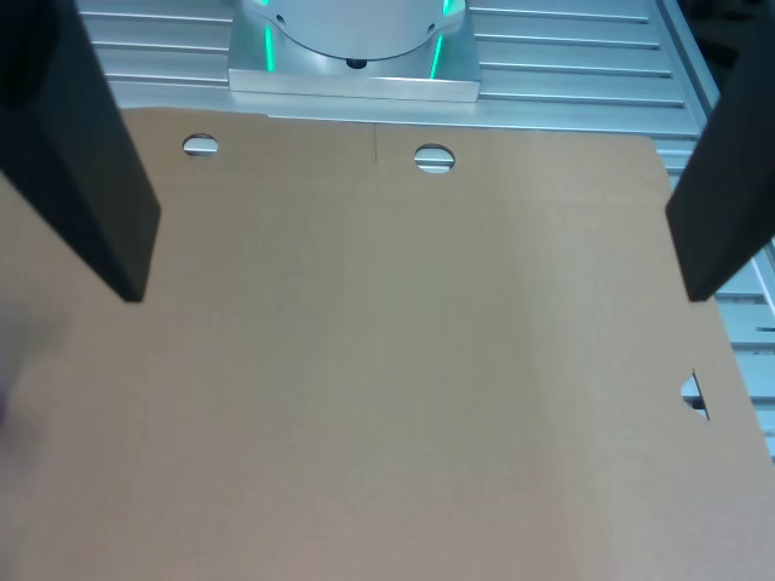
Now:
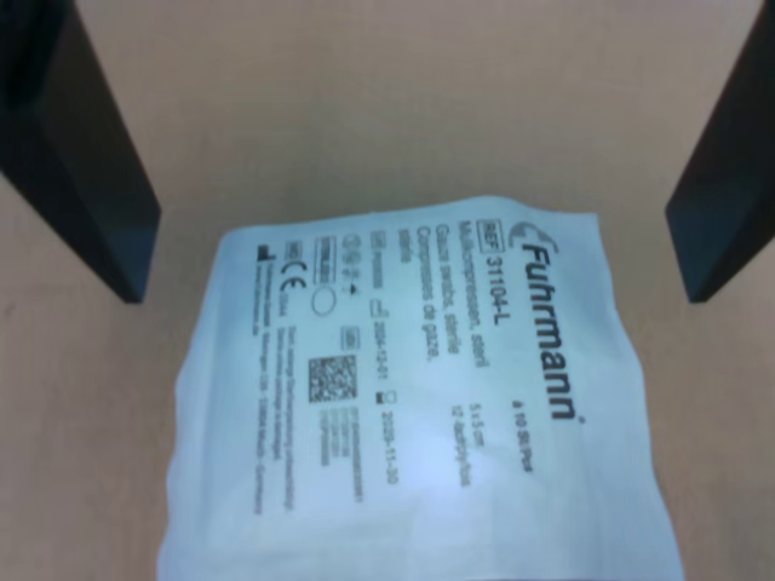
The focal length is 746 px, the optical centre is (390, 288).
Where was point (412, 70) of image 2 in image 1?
[329, 555]
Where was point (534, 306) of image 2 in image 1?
out of view
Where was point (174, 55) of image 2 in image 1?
[197, 542]
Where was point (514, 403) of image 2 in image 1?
out of view
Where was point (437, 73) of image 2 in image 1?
[343, 557]
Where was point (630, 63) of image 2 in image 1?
[450, 552]
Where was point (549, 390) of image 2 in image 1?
out of view
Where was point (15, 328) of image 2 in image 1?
out of view
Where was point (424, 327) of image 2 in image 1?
out of view
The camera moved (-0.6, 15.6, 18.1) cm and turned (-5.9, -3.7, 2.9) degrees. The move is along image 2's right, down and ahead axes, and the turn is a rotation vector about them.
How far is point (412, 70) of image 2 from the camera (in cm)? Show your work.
Match in image 1: (329, 555)
Lens distortion: small
Without the rotation = (329, 555) rotated by (5.9, 3.7, -2.9) degrees = (390, 472)
Shift in y = 472 − 70 = 402 px
Pixels from centre = 472 − 288 = 184 px
Depth = (focal length × move down − pixels from centre × move ahead) ÷ shift = (746 × 15.6 − 184 × 18.1) ÷ 402 = (11637.6 − 3330.4) ÷ 402 = 8307.2 ÷ 402 = 20.7 cm
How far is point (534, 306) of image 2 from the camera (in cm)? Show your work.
Match in image 1: out of view, so can't triangulate
Depth ≈ 12.8 cm
